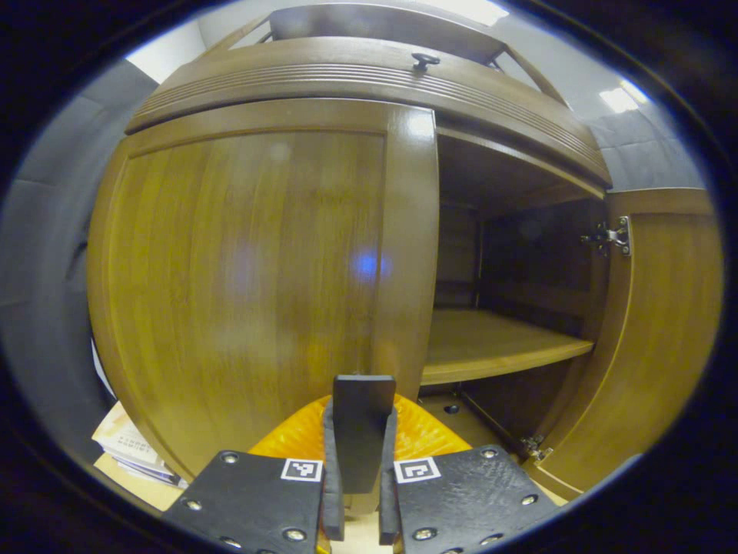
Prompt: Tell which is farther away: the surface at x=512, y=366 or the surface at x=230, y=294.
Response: the surface at x=512, y=366

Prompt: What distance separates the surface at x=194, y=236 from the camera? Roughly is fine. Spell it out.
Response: five inches

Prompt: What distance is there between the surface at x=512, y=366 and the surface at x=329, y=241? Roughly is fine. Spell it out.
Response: eight inches

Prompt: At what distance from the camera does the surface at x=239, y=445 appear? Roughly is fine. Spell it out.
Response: six inches

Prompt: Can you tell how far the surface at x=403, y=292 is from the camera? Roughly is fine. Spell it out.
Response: six inches

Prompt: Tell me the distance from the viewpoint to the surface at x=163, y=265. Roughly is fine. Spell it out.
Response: five inches

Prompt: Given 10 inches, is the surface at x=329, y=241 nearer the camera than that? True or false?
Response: true

